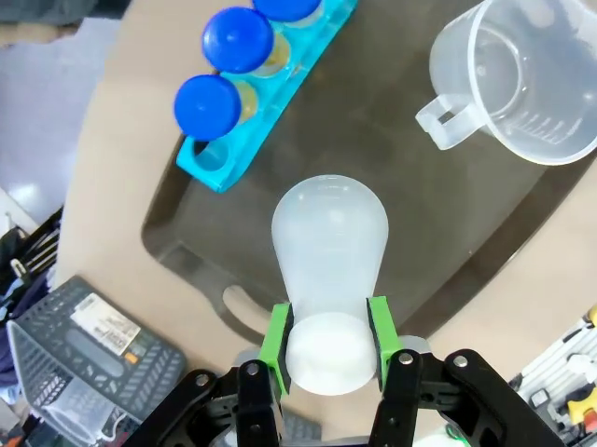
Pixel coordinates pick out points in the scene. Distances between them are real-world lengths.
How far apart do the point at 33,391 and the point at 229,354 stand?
1.306ft

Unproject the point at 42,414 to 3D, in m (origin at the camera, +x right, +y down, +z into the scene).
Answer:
(-0.463, 0.334, 0.408)

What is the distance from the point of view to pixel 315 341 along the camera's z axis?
0.399 ft

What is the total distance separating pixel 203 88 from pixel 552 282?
366 mm

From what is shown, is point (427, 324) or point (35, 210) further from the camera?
point (35, 210)

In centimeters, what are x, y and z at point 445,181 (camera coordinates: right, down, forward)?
(11.9, -4.0, 26.1)

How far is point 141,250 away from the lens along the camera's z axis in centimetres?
35.1

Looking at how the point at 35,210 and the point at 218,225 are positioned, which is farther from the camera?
the point at 35,210

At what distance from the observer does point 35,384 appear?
0.412 meters

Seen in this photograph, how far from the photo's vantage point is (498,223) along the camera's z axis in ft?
0.877

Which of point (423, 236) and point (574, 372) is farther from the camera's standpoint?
point (574, 372)

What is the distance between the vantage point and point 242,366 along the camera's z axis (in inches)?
4.12

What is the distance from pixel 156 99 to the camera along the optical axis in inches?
10.82

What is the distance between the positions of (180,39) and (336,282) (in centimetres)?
24.2

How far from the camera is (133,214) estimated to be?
0.333m

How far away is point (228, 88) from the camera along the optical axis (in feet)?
0.498

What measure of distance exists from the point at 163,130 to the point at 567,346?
73.4 centimetres

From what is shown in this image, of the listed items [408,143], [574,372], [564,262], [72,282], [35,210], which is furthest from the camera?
[35,210]

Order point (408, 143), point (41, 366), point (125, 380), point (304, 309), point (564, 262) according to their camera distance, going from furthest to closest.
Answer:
point (41, 366) → point (125, 380) → point (564, 262) → point (408, 143) → point (304, 309)

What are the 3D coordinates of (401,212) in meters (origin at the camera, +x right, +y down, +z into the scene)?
(0.086, -0.014, 0.279)

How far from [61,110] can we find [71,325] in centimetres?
146.7

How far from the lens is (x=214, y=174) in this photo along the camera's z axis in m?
0.235

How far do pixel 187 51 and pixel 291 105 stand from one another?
10.6cm
